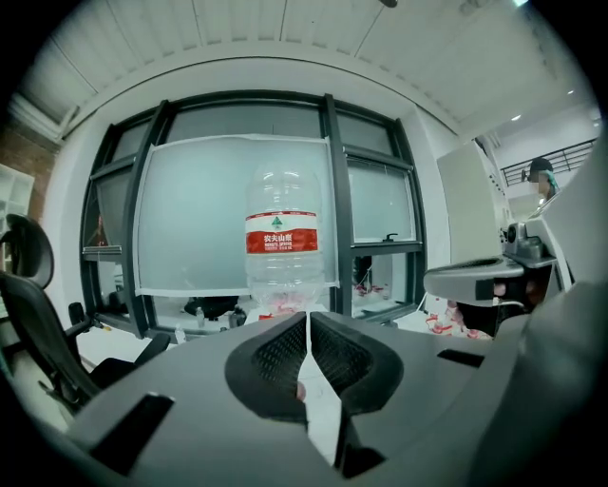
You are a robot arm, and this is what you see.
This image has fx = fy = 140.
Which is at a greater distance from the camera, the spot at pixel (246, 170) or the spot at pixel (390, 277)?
The spot at pixel (390, 277) is the more distant one.
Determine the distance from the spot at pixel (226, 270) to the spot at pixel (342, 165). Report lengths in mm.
Straight line: 1133 millimetres.
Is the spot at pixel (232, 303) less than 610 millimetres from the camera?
nope
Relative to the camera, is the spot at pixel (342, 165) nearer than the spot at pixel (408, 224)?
yep
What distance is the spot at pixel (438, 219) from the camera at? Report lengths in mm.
That's 1004 millimetres.
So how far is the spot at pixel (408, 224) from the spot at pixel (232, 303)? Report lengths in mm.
Roughly 1961 millimetres.
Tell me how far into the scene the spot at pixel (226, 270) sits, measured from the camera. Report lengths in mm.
Estimated at 885 millimetres.
